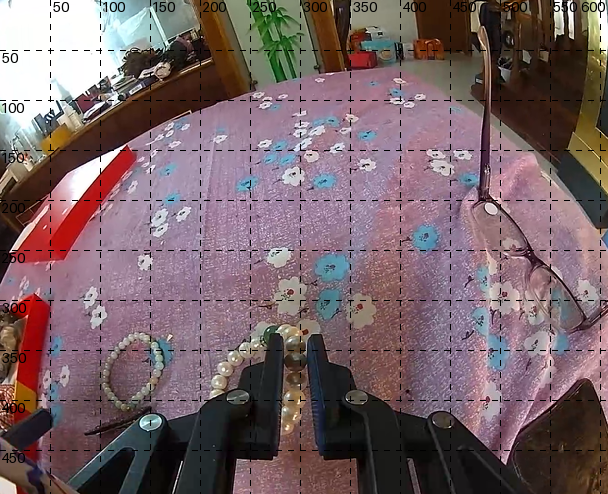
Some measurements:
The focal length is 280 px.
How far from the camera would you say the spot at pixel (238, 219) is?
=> roughly 24.3 cm
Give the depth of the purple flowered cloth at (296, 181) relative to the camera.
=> roughly 25.9 cm
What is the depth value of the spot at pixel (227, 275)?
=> roughly 20.1 cm
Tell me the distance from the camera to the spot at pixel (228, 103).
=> roughly 48.4 cm
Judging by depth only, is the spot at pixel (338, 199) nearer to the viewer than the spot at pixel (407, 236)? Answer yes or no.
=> no
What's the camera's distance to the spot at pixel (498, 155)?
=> roughly 23.4 cm
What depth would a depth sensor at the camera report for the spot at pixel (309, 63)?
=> roughly 70.1 cm
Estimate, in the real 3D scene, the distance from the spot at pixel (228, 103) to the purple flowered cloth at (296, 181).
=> roughly 34.2 cm
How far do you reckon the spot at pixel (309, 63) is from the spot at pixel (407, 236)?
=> roughly 73.7 cm
